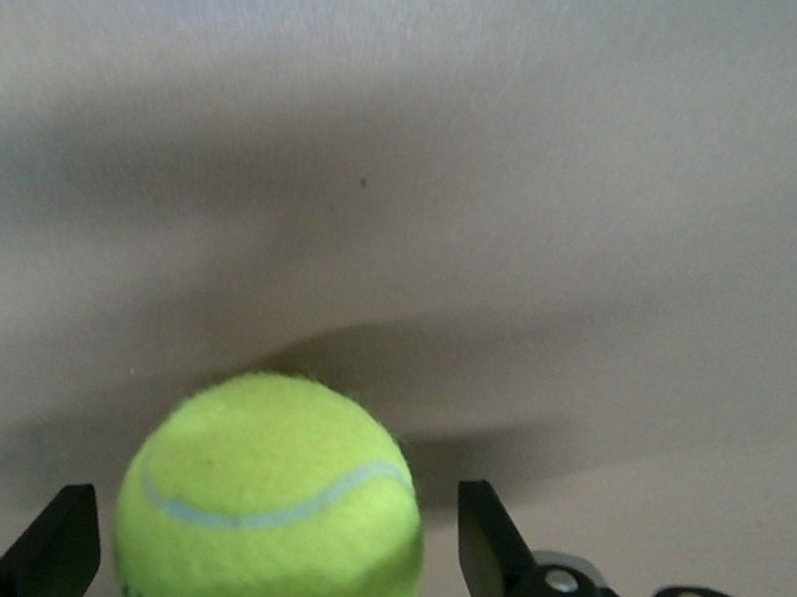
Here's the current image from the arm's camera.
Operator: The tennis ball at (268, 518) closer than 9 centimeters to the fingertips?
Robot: Yes.
